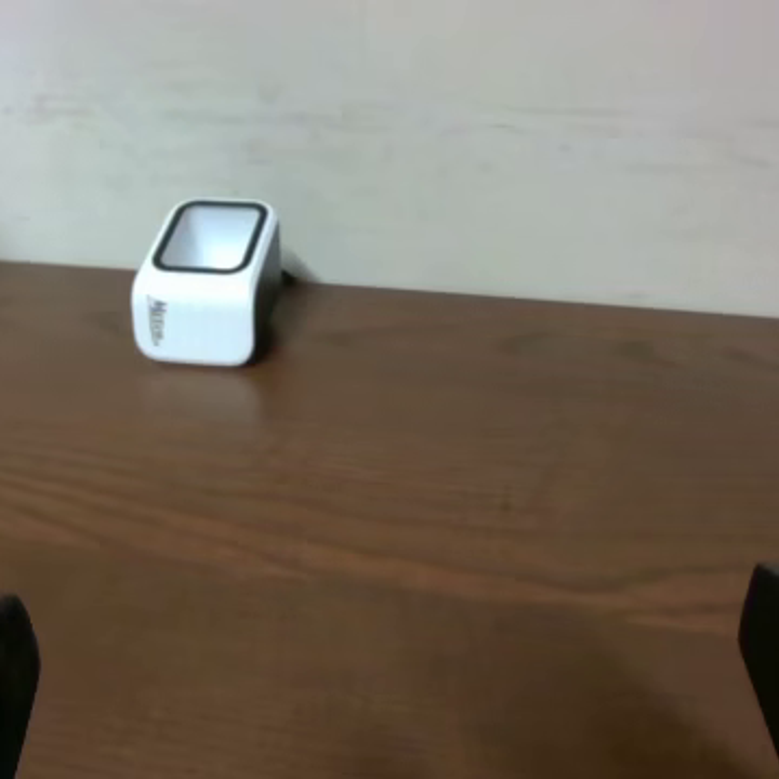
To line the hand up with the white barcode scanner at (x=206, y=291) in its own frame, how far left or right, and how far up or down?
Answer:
Go 4.4in left and 2.6in down.
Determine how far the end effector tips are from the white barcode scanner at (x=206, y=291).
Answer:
15.8in away.
